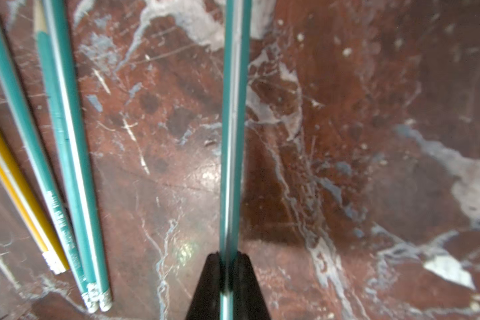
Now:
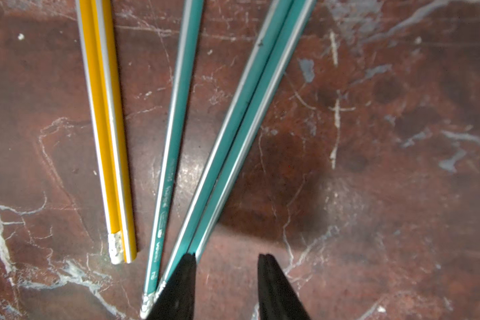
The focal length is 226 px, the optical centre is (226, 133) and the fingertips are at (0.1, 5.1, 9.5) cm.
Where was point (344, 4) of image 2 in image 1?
[91, 47]
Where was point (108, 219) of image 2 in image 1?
[38, 242]
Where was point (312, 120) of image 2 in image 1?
[117, 139]
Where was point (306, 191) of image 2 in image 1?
[141, 195]
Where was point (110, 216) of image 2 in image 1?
[39, 240]
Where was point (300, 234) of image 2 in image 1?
[156, 231]
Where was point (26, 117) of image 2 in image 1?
out of view
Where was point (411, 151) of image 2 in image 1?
[190, 147]
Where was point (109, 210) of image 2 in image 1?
[36, 236]
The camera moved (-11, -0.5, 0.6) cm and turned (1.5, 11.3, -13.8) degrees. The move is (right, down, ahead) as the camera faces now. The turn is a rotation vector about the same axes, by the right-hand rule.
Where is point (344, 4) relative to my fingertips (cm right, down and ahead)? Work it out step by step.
In image 1: (91, 47)
Lens distortion: small
Without the rotation = (91, 47) rotated by (-1.5, -11.3, 13.8) degrees = (53, 3)
Shift in x = 53 − 344 = -291 px
Pixels from centre = 53 − 226 = -173 px
Depth = (focal length × move right − pixels from centre × move ahead) ÷ shift = (226 × (-11) − (-173) × 0.6) ÷ (-291) = (-2486 − (-103.8)) ÷ (-291) = -2382.2 ÷ (-291) = 8.2 cm
Right of the camera ≈ 4.3 cm
Down from the camera ≈ -4.4 cm
Offset = (right, down, depth) − fingertips = (4.3, -4.4, 8.2) − (0.1, 5.1, 9.5) = (4.2, -9.5, -1.3) cm
Is that point where the fingertips would close? no
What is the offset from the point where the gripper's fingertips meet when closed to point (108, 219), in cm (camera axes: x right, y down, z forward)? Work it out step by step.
In image 1: (38, 242)
Lens distortion: small
Without the rotation = (38, 242) rotated by (-1.5, -11.3, 13.8) degrees = (-86, 210)
Shift in x = -86 − 108 = -194 px
Pixels from centre = -86 − 226 = -312 px
Depth = (focal length × move right − pixels from centre × move ahead) ÷ shift = (226 × (-11) − (-312) × 0.6) ÷ (-194) = (-2486 − (-187.2)) ÷ (-194) = -2298.8 ÷ (-194) = 11.8 cm
Right of the camera ≈ -6.1 cm
Down from the camera ≈ 4.2 cm
Offset = (right, down, depth) − fingertips = (-6.1, 4.2, 11.8) − (0.1, 5.1, 9.5) = (-6.2, -0.9, 2.3) cm
Is that point where the fingertips would close? no
